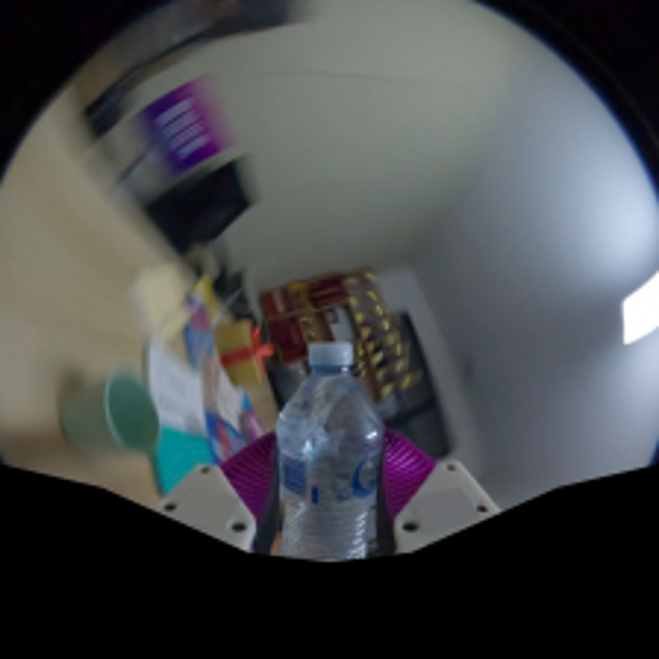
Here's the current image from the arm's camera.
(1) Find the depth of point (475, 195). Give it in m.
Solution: 2.07 m.
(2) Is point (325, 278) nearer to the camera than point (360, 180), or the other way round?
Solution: Point (360, 180).
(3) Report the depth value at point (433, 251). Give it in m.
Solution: 3.20 m.
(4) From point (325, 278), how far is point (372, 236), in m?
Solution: 0.95 m.
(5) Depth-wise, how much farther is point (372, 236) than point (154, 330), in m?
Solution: 2.57 m.
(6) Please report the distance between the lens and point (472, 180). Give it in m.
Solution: 2.00 m.
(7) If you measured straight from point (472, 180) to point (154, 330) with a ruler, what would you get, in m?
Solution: 2.83 m.
